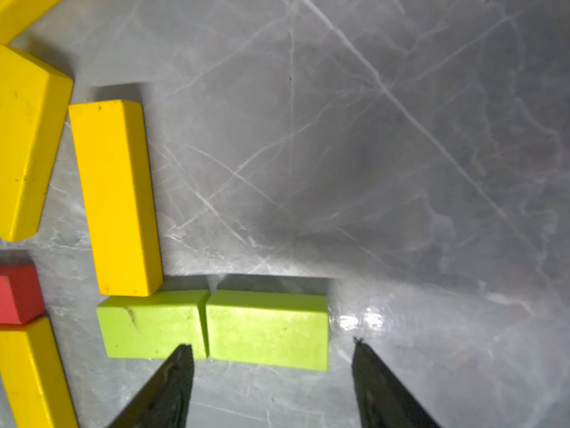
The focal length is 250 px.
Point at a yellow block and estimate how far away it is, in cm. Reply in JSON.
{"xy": [108, 125], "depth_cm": 11.9}
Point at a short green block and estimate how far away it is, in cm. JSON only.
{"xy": [265, 329], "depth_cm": 12.5}
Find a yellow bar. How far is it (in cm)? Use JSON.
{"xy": [22, 345], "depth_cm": 15.3}
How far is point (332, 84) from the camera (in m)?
0.113
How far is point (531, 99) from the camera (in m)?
0.102
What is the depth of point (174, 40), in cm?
12.1
